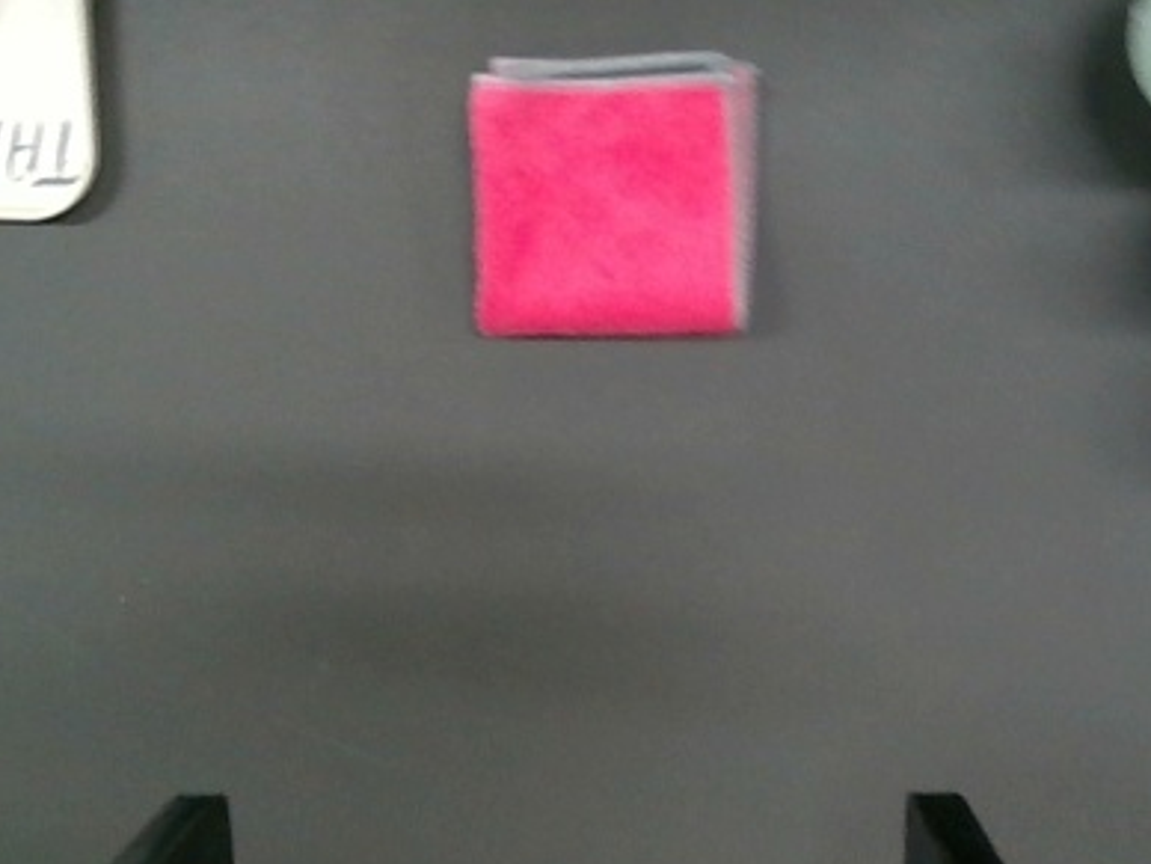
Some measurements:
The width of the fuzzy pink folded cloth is 0.126 m.
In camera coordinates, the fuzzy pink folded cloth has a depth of 0.510 m.
